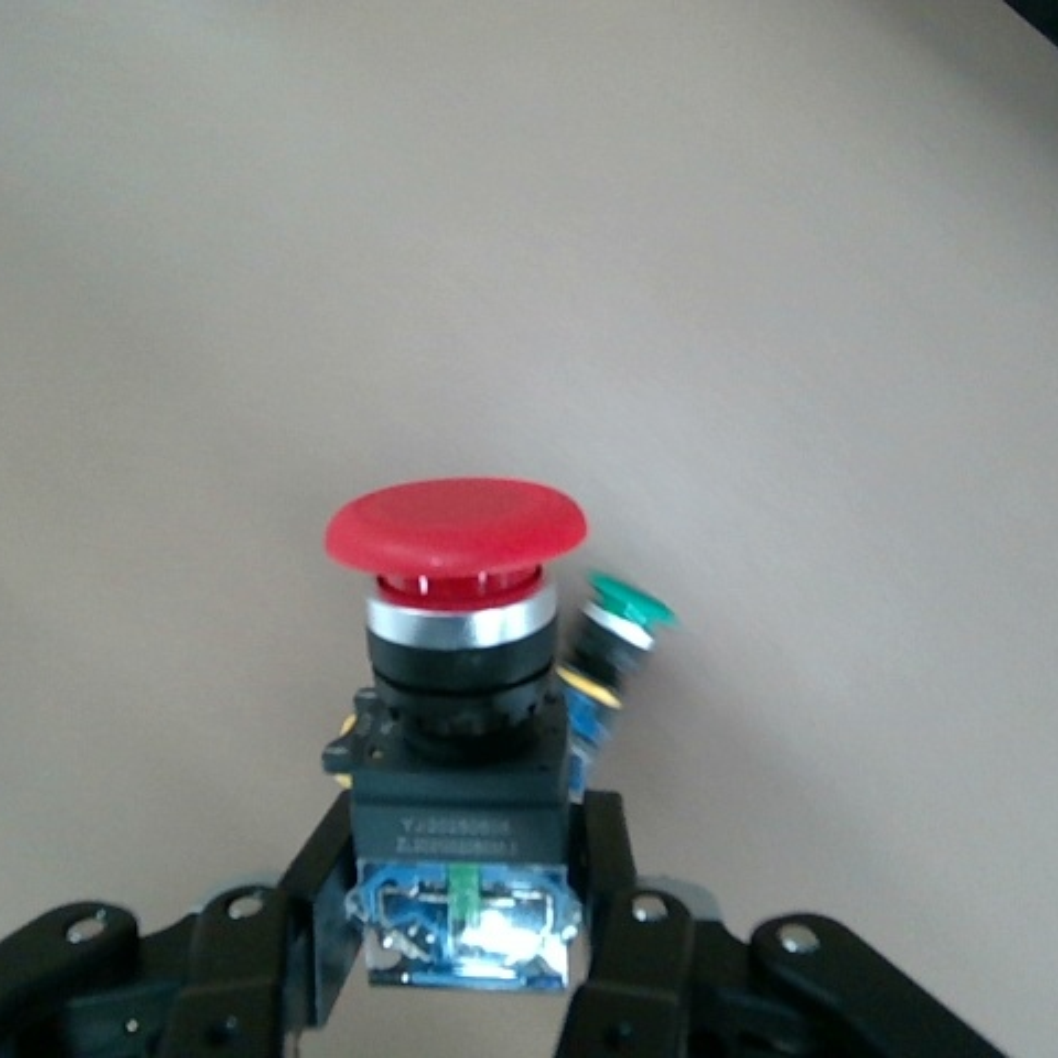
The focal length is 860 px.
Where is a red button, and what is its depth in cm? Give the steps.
Pixel: (452, 541)
Endpoints: (327, 544), (578, 544)
Apparent size = 578 - 327 = 251 px
Physical size ≈ 3.7 cm
Depth = focal length * physical size / apparent size = 860 * 3.7 / 251 = 12.7 cm
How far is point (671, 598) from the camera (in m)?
0.368
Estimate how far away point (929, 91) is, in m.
0.358
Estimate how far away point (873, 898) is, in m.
0.360
